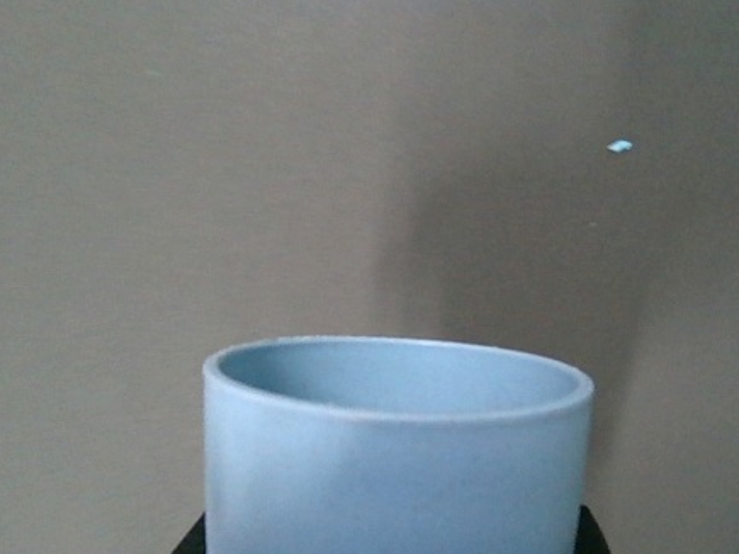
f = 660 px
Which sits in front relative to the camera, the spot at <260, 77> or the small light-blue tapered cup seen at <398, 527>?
The small light-blue tapered cup seen at <398, 527>
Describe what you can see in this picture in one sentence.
A light-blue cup, with dark gripper tips showing on either side of it, is in front of a plain grey-brown surface with a soft shadow and a tiny pale-blue speck.
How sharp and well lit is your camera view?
Slightly soft and grainy, dimly lit
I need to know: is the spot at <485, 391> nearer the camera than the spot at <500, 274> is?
Yes
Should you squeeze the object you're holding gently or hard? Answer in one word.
Gently
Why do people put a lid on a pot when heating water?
A lid keeps the heat in so the water boils sooner.
